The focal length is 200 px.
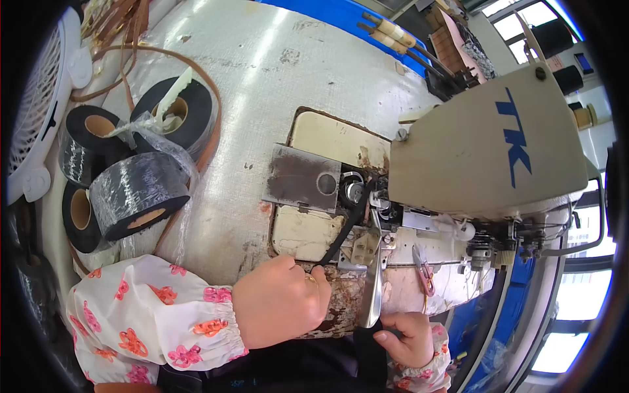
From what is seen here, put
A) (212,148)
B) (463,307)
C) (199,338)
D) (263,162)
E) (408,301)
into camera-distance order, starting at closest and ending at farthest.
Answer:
1. (199,338)
2. (212,148)
3. (263,162)
4. (408,301)
5. (463,307)

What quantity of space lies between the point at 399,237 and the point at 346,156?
13.6 cm

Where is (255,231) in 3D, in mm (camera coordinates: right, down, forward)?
(-61, 40, 200)

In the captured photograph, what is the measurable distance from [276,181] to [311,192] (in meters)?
0.04

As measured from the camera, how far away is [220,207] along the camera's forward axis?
0.19 metres

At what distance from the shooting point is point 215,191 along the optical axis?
0.19 meters

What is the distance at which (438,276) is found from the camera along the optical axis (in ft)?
0.99

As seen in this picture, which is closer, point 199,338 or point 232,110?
point 199,338

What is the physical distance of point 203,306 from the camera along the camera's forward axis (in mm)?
112

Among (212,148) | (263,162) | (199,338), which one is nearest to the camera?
(199,338)

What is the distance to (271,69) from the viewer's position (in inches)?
8.70

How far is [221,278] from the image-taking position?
0.18 metres

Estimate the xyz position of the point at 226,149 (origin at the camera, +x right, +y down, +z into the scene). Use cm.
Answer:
(-9.3, -4.6, 19.5)

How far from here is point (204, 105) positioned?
15.2 centimetres

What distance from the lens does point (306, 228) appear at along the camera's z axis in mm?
217

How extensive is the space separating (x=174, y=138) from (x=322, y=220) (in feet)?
0.57

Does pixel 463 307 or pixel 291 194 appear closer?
pixel 291 194

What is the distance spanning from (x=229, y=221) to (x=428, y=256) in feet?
1.00

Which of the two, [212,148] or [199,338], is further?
[212,148]

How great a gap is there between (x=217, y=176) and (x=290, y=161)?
3.16 inches

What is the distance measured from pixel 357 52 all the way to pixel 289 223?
30.3cm

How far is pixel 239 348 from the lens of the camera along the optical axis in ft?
0.36

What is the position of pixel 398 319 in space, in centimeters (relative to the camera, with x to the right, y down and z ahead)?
(9.3, 14.0, 17.7)
